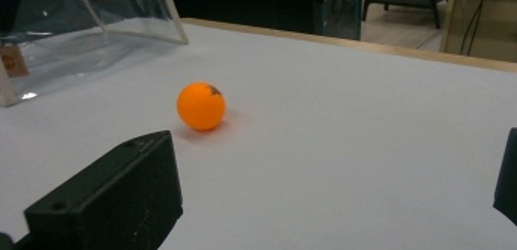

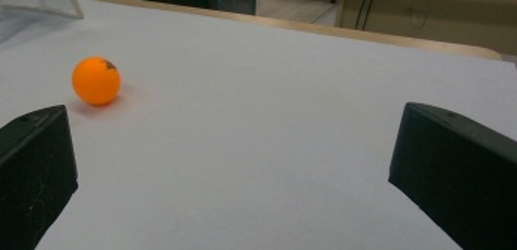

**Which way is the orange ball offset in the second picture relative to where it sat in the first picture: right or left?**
left

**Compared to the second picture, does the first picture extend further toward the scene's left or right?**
left

